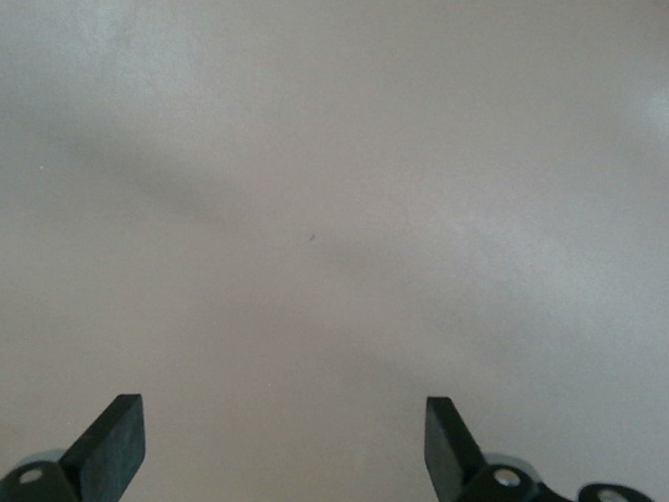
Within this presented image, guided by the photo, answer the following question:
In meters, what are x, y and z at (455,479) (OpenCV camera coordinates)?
(0.030, 0.057, 0.121)

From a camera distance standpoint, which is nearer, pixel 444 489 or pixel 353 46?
pixel 444 489

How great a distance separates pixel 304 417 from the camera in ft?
1.278

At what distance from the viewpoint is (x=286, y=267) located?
36.5 cm

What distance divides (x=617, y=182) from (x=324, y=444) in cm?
30.8

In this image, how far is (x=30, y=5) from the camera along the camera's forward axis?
31.8 cm

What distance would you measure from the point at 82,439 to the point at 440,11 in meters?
0.338

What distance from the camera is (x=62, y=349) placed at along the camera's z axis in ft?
1.200

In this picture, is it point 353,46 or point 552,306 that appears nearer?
point 353,46

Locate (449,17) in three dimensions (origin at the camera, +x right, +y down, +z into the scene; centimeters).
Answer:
(8.1, -16.6, 33.9)

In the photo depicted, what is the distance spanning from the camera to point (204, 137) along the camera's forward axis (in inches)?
13.50

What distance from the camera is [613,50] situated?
13.79 inches

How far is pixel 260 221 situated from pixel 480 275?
6.85 inches

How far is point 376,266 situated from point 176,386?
185mm

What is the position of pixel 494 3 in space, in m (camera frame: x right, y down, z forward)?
(0.113, -0.176, 0.339)

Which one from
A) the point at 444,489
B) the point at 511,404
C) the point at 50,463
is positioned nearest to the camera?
the point at 50,463

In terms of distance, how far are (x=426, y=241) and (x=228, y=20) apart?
8.46 inches

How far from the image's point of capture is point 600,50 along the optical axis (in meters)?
0.350

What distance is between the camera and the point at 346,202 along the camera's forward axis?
35.8 centimetres

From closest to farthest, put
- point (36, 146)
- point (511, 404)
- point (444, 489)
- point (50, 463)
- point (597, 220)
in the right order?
point (50, 463) < point (444, 489) < point (36, 146) < point (597, 220) < point (511, 404)

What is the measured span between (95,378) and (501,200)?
344 mm

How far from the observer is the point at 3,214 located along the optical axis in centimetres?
34.3

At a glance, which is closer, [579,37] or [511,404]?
[579,37]
